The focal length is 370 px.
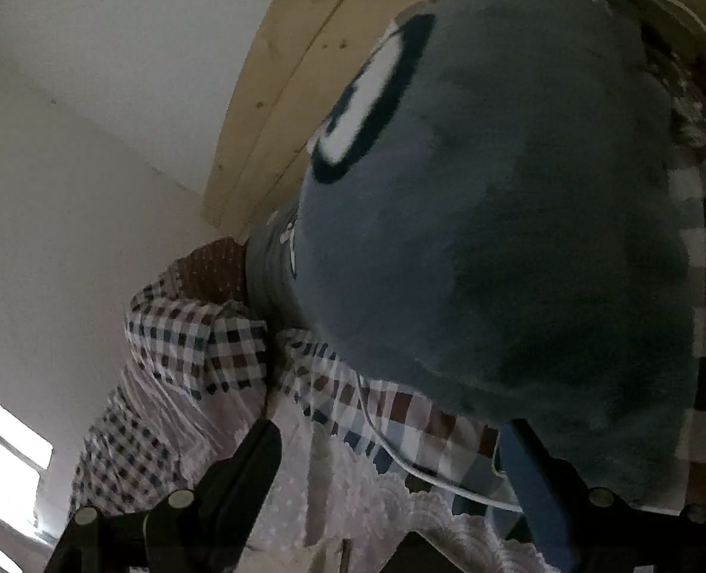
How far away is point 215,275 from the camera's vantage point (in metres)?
0.914

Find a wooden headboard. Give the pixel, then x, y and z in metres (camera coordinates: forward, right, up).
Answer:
[293, 64], at (0.527, -0.108, 0.372)

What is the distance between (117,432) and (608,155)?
115.3 centimetres

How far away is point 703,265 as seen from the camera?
0.394 feet

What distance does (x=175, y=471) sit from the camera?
2.271 ft

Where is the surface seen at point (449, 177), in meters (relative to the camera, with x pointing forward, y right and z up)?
(0.137, 0.037, 0.044)

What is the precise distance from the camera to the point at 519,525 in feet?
0.507

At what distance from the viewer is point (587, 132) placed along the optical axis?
12.1 cm

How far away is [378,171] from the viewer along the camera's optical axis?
0.522ft

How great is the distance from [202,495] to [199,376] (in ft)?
2.060

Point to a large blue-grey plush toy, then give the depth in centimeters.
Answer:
[488,242], 12.5 centimeters

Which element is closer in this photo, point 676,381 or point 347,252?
point 676,381

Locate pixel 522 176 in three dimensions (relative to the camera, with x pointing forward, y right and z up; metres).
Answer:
(0.122, 0.062, 0.043)

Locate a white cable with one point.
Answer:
(458,490)

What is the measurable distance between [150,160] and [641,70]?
5.040 feet

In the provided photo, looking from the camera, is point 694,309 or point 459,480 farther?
point 459,480

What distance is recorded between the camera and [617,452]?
0.110m

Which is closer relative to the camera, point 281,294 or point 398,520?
point 398,520

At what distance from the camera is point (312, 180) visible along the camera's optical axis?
0.230m

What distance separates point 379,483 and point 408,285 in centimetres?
18.7
